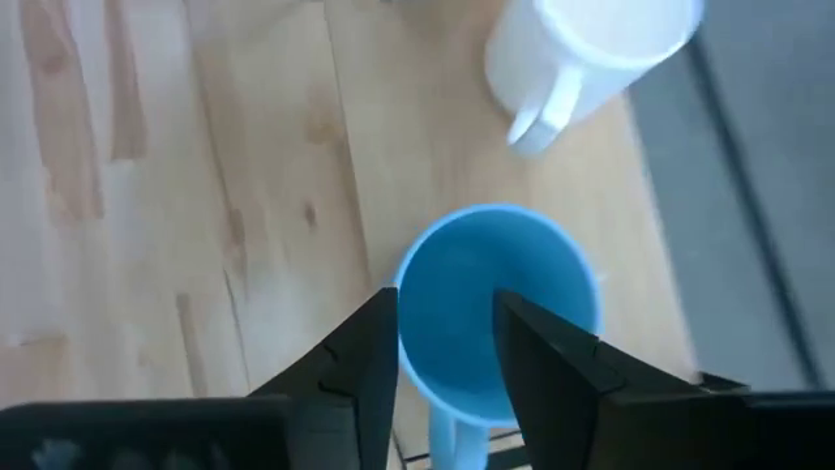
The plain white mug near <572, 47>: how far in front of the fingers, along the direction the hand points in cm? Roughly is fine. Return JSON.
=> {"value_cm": 12}
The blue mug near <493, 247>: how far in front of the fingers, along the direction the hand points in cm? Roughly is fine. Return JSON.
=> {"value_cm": 10}
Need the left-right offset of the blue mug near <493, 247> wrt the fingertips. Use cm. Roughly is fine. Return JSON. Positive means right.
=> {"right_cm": 3}
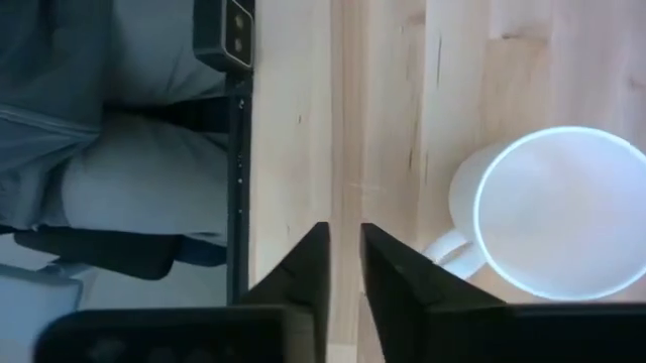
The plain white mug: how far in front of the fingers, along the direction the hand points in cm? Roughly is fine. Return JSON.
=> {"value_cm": 13}
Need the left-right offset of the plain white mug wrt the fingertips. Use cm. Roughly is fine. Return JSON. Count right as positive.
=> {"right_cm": 16}
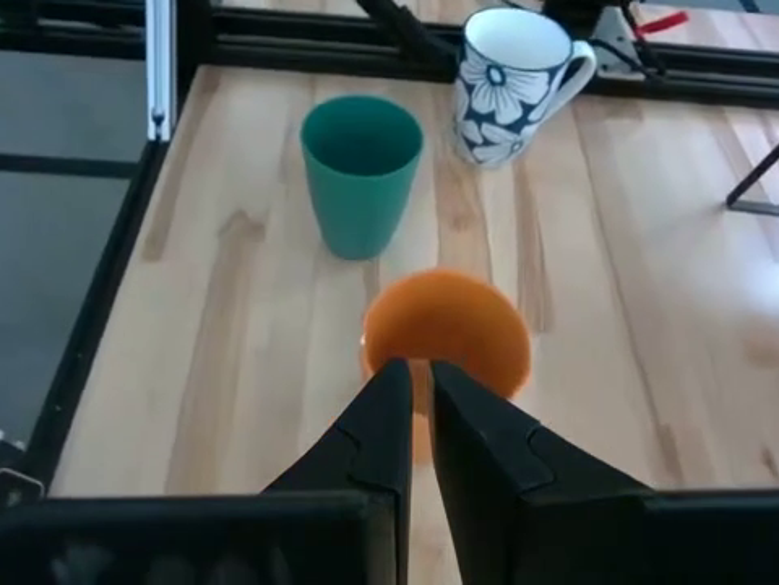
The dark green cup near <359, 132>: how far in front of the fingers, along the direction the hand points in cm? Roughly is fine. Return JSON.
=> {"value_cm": 29}
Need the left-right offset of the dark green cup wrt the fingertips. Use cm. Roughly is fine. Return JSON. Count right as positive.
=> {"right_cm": -3}
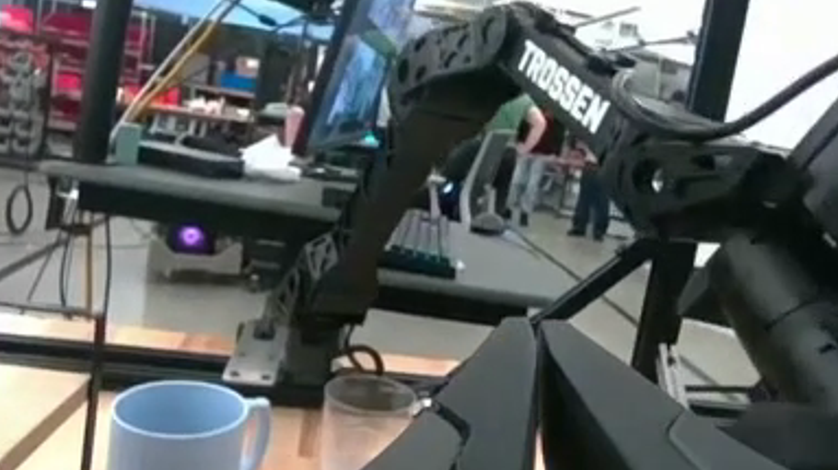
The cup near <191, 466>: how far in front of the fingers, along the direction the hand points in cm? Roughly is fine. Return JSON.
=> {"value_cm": 26}
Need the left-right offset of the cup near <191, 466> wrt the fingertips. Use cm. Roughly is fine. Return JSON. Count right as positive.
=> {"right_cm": -18}
